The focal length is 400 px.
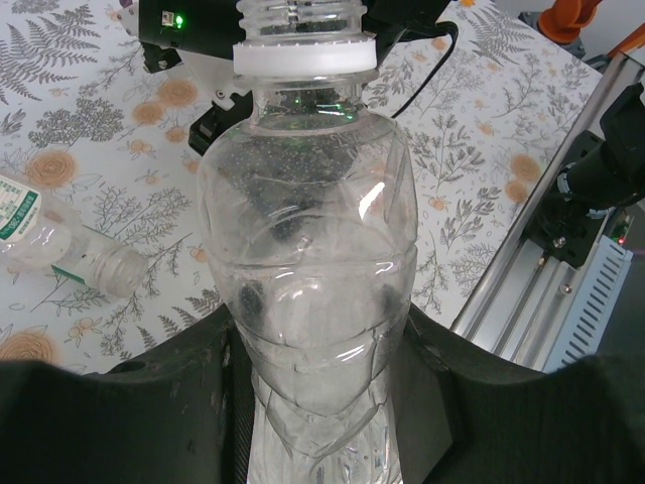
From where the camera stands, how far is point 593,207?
43.4 cm

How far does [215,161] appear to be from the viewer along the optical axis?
0.091m

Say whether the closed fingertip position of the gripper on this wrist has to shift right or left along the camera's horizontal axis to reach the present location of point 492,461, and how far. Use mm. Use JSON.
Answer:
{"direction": "right", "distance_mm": 24}

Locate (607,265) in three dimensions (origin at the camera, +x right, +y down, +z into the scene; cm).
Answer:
(32.0, 2.5, 43.3)

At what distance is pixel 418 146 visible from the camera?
0.453m

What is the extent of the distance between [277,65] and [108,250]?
0.847 feet

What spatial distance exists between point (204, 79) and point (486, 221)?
1.050ft

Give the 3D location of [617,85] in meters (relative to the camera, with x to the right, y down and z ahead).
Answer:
(0.437, -0.231, 0.573)

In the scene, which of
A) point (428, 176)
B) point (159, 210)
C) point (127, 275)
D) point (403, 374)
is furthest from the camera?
point (428, 176)

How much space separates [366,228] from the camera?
85 mm

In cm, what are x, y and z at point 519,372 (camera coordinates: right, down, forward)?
(3.7, 2.4, 7.1)

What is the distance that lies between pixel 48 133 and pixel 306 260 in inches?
15.98

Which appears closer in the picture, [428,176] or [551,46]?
[428,176]

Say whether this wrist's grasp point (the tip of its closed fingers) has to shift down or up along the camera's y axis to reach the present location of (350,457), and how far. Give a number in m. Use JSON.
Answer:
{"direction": "down", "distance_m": 0.036}

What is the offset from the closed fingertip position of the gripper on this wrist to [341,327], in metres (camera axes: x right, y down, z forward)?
(0.004, -0.001, -0.064)

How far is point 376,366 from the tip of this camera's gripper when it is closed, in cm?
5.8

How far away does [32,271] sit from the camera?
32.4cm

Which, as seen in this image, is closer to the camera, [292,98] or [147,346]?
[292,98]

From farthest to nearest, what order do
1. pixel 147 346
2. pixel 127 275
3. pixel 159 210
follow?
pixel 159 210
pixel 147 346
pixel 127 275

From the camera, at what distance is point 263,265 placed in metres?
0.083

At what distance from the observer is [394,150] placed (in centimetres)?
9.3

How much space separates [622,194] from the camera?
0.403 m

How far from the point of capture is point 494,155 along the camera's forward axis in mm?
470

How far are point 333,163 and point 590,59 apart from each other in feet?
2.497

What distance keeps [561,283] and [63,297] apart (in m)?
0.474

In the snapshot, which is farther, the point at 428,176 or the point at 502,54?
the point at 502,54
